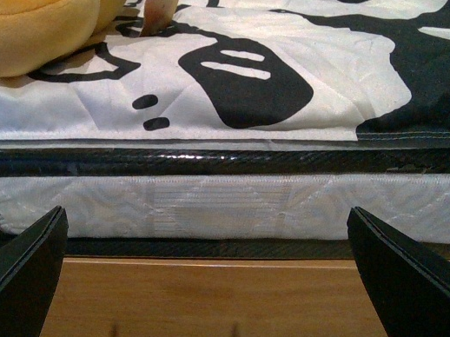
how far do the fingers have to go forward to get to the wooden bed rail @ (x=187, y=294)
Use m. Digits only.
0.073

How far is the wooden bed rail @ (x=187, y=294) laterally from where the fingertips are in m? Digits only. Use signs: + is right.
-0.002

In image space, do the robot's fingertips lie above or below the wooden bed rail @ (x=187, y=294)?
above

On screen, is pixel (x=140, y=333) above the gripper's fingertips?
no

